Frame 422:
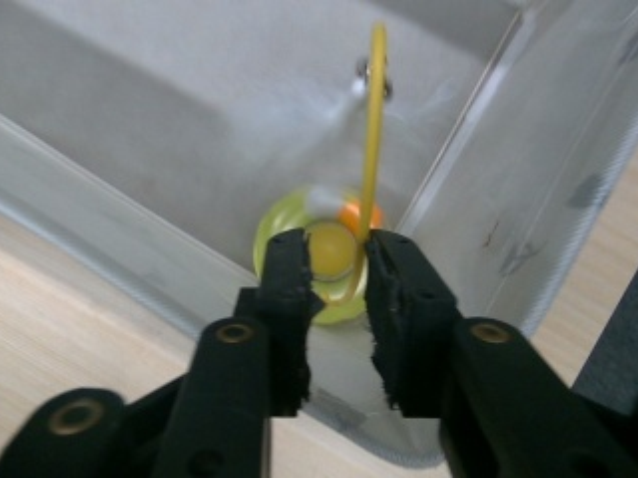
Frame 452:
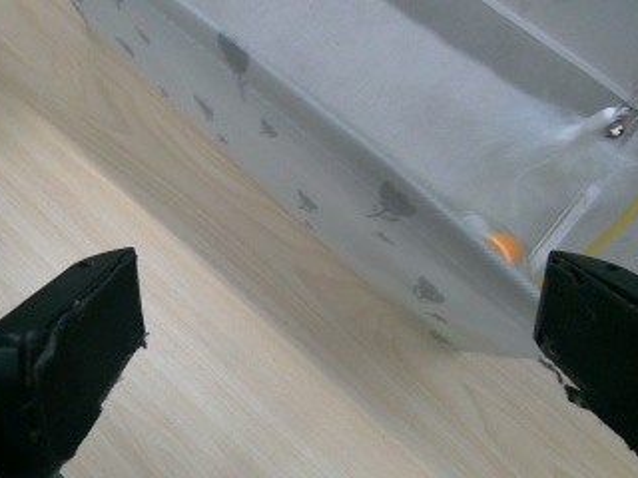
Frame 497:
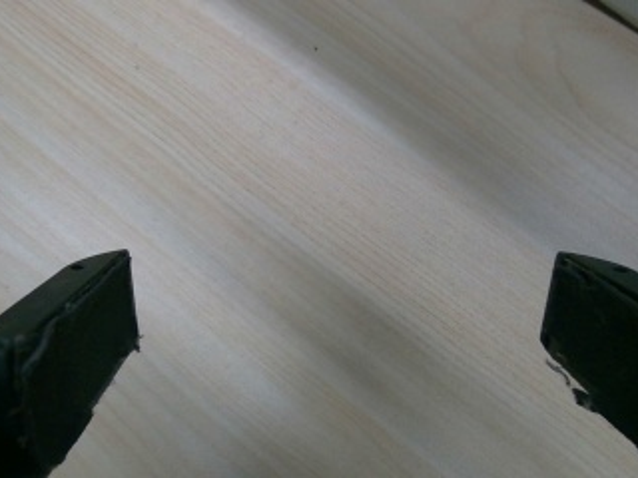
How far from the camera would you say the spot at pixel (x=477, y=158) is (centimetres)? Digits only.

15.8

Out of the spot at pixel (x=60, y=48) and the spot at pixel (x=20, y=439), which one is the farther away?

spot at pixel (x=60, y=48)

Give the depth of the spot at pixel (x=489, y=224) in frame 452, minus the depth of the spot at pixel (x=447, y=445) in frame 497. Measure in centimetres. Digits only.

21.8

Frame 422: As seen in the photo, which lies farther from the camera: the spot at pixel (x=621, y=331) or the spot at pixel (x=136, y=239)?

spot at pixel (x=621, y=331)

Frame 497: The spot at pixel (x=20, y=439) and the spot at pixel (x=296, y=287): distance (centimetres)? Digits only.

10.4

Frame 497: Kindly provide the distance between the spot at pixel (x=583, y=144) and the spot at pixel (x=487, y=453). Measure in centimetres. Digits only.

11.2

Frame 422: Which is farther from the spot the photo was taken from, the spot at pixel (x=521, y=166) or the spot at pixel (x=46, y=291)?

spot at pixel (x=46, y=291)

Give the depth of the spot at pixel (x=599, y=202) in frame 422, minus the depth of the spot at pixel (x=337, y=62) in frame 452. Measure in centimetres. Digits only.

-27.2

